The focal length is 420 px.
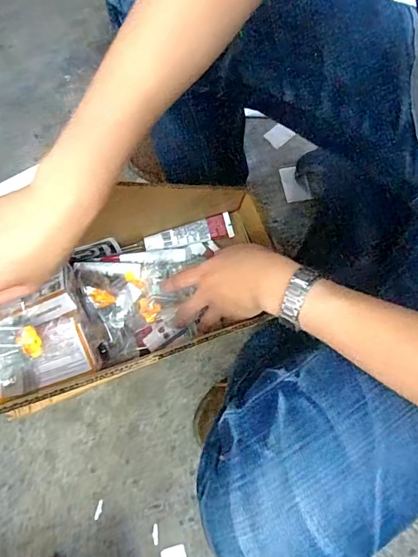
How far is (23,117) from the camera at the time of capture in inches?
31.47

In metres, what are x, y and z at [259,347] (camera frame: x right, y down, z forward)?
(0.046, 0.062, 0.409)

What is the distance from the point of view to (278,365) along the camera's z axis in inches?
14.72

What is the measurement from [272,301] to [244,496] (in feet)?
0.47

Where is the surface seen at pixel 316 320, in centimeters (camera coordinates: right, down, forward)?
(8.2, 3.1, 33.7)

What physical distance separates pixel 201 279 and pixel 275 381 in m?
0.12

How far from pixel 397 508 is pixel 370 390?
0.07 metres

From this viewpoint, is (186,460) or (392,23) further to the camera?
(186,460)

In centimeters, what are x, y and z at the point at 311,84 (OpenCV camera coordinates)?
(10.8, -20.8, 43.7)

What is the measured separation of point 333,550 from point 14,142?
0.80 metres

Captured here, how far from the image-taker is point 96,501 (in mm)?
727

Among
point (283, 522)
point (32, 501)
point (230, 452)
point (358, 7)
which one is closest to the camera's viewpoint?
point (283, 522)

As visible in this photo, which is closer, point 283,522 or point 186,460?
point 283,522

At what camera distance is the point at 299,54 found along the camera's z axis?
0.42m

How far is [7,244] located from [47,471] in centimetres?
58.0

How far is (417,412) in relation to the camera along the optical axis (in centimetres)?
31.4

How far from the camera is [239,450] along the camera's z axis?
311mm

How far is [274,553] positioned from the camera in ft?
0.94

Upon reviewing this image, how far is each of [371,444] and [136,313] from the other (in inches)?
11.63

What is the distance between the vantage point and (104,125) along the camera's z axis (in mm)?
262

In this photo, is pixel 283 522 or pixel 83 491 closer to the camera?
pixel 283 522

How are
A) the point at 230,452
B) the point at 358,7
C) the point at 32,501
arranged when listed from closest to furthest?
the point at 230,452 → the point at 358,7 → the point at 32,501

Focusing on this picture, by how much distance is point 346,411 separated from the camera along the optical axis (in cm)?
31.4
